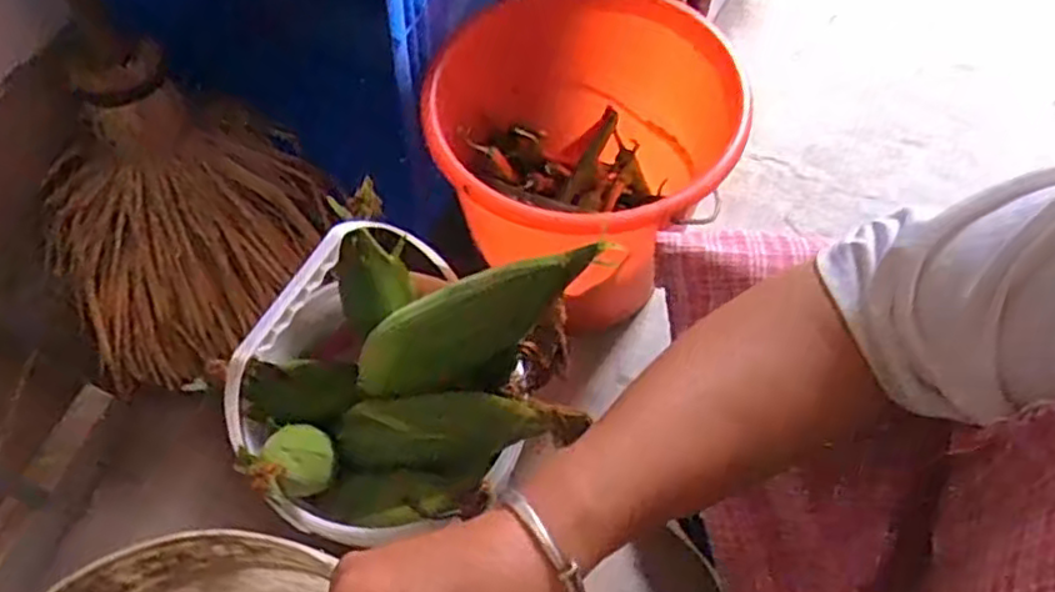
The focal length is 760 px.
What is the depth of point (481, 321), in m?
0.575
